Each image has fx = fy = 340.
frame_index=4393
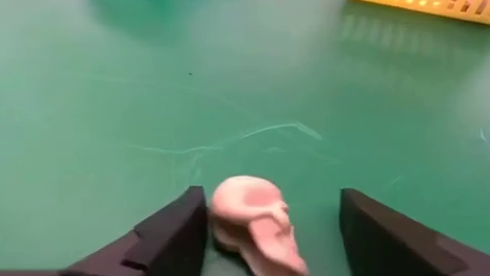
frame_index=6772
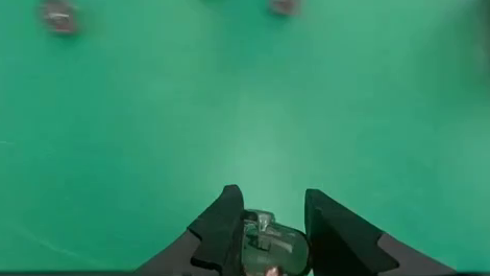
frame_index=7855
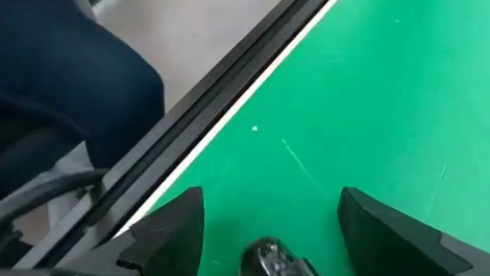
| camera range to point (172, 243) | 73 mm |
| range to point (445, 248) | 66 mm |
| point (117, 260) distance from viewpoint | 61 mm |
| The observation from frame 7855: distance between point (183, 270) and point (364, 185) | 73 mm |
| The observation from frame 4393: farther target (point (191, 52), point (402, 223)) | Point (191, 52) |
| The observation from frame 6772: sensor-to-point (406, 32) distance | 284 mm |
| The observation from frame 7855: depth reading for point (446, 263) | 60 mm |
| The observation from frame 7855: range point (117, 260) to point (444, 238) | 65 mm |
